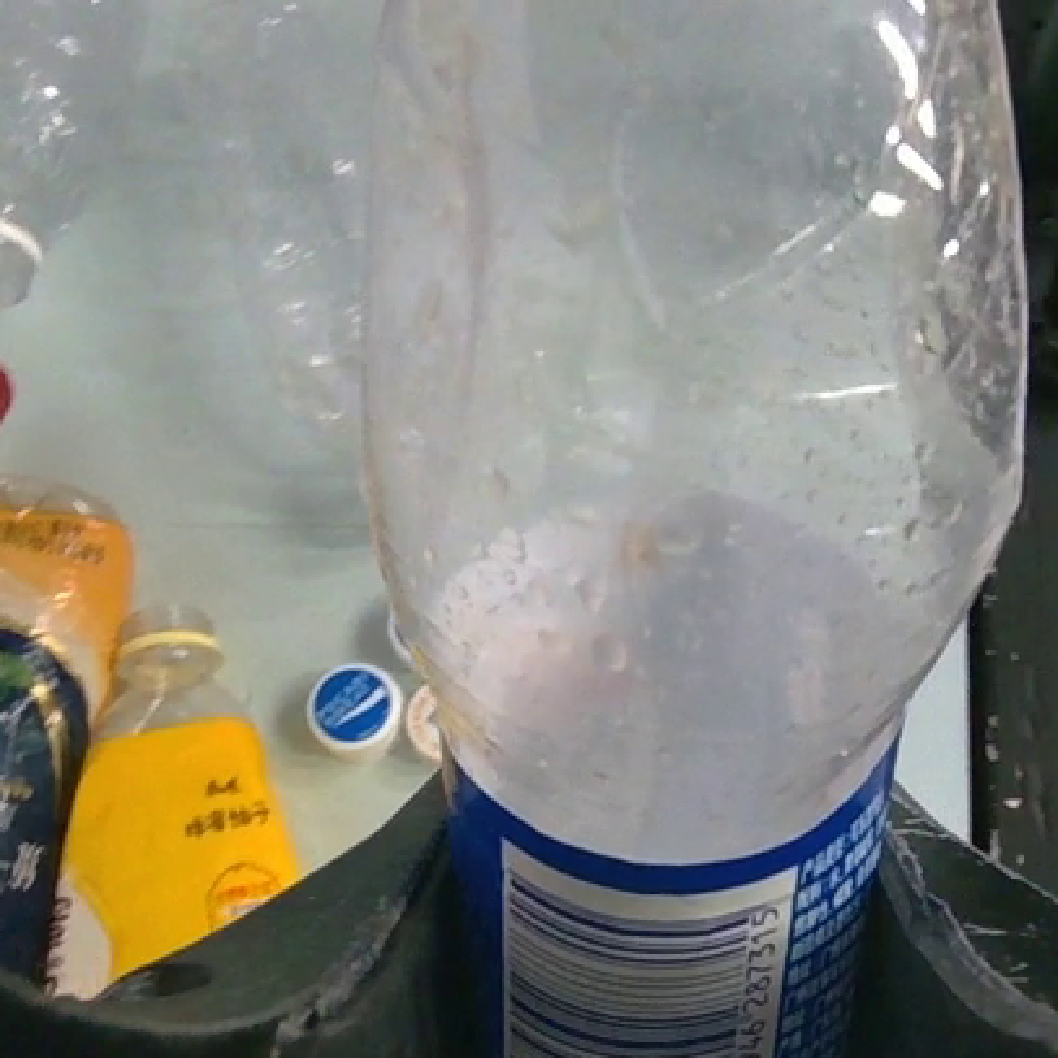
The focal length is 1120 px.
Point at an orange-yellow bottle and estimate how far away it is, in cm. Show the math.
Pixel: (180, 856)
Edges: (77, 793), (285, 824)
Size in the image = √((285 − 77)² + (824 − 793)²) = 210 px
True size ≈ 5.8 cm
Distance = focal length × true size / size in the image = 1120 × 5.8 / 210 = 30.9 cm
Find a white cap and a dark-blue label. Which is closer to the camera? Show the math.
White cap: pixel (354, 703), depth ≈ 35.8 cm
Dark-blue label: pixel (661, 973), depth ≈ 8.9 cm
Compare the depths: 8.9 < 35.8
Closer to the camera: dark-blue label
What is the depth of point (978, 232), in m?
0.08
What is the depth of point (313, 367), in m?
0.41
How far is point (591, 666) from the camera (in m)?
0.08
